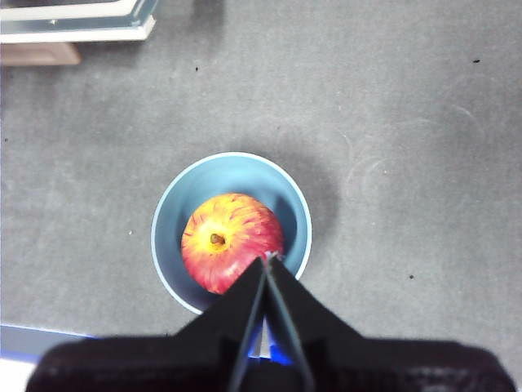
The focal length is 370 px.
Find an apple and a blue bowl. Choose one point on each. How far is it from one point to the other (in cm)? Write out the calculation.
Apple: pixel (232, 229), depth ≈ 25.5 cm
Blue bowl: pixel (245, 173), depth ≈ 30.3 cm
Gap in the image plane ≈ 4.2 cm
Depth gap = 30.3 - 25.5 = 4.8 cm
Total distance = sqrt(gap in the image plane^2 + depth gap^2) = sqrt(4.2^2 + 4.8^2) = 6.4 cm
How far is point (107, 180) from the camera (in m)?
0.357
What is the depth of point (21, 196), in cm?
37.3
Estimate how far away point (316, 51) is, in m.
0.337
